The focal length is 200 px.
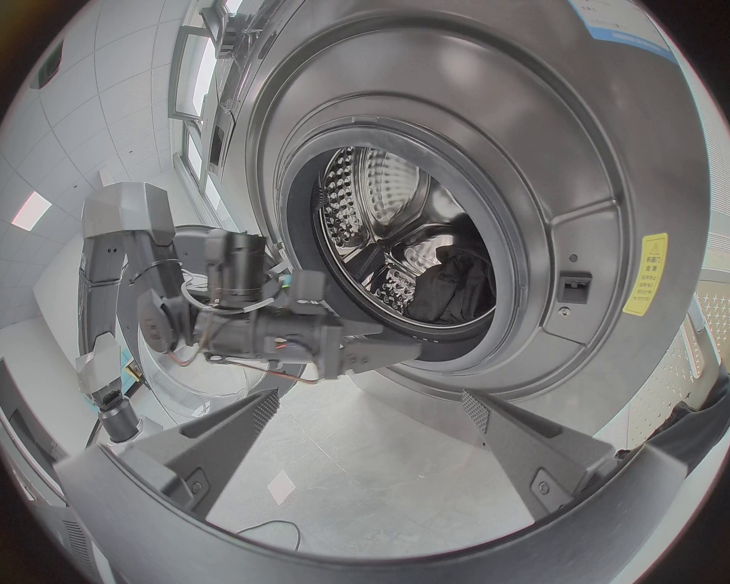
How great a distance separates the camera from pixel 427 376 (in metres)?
0.289

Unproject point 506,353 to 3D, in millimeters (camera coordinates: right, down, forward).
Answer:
(133, 58, 158)

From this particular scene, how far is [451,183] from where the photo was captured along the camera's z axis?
4.11 inches

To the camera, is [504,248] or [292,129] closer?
[504,248]

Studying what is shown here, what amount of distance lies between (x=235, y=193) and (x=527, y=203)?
0.422m

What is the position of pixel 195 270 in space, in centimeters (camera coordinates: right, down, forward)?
(-30.0, -3.6, 28.0)

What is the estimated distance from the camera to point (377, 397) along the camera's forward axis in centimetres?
56.5

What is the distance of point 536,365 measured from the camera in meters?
0.140

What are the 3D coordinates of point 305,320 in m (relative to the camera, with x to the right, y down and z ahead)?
(-0.053, 0.025, 0.168)

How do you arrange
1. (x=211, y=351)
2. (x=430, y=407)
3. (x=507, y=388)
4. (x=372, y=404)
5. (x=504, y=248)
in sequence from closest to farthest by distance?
1. (x=504, y=248)
2. (x=211, y=351)
3. (x=507, y=388)
4. (x=430, y=407)
5. (x=372, y=404)

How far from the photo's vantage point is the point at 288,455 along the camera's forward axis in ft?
1.668

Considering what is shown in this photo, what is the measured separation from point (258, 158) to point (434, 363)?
0.359 meters

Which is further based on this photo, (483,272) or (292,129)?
(483,272)

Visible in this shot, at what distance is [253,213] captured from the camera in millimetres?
310

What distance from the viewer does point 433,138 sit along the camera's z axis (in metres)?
0.095

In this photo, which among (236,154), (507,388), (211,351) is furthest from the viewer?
(236,154)

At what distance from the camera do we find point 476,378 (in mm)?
211

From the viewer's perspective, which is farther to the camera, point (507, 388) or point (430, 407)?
point (430, 407)

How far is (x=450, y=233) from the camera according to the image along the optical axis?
40.6cm

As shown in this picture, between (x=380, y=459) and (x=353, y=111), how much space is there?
2.138 ft

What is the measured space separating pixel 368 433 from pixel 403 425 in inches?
4.15

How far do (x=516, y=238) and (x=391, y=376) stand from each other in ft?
1.077

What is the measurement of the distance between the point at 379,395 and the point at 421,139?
586 mm
